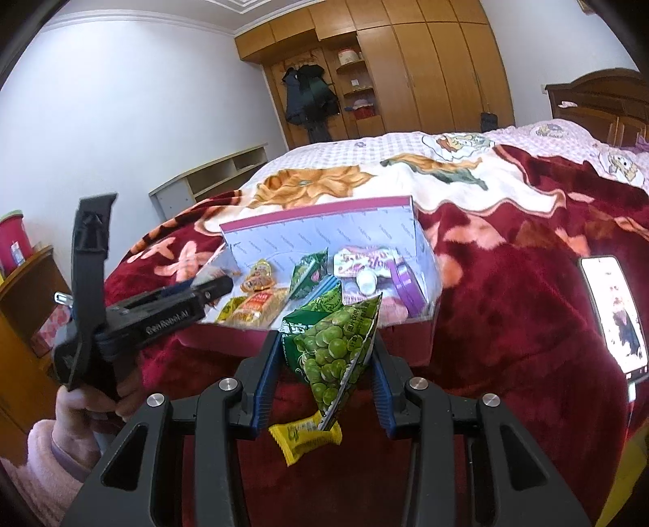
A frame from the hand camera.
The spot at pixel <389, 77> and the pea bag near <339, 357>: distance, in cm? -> 298.0
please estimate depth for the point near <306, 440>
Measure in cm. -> 14.0
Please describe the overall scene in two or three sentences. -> The photograph shows a bedroom in which a black gripper holds a green packet above a bed covered with a dark red, floral-patterned blanket. An open box containing assorted wrapped items rests on the bed, and a lit smartphone lies to the right. Wooden cupboards and pale walls are visible in the background.
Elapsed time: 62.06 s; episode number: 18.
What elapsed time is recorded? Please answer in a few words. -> 62.06 s
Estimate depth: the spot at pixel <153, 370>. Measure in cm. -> 22.0
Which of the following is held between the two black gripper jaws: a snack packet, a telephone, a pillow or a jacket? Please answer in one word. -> Packet
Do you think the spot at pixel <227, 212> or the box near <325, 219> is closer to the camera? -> box near <325, 219>
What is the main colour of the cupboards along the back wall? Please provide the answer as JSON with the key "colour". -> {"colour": "brown"}
